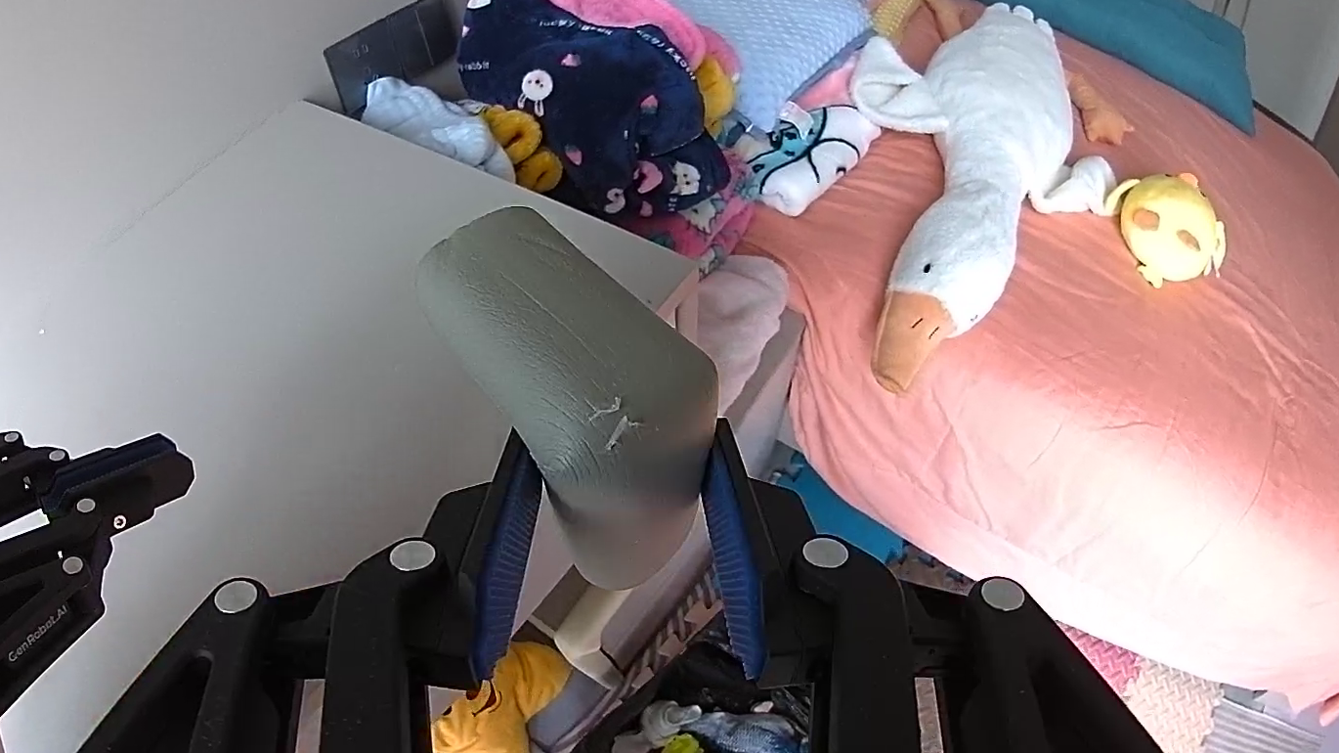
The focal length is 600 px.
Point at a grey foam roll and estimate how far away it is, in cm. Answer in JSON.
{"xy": [568, 359], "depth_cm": 9.9}
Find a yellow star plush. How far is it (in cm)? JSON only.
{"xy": [504, 711], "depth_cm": 72.2}
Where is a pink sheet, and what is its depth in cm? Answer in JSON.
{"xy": [1110, 398], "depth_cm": 53.7}
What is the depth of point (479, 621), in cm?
6.8
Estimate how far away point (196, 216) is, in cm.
44.4
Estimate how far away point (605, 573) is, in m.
0.122
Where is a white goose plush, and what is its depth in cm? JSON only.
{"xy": [983, 183], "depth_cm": 65.6}
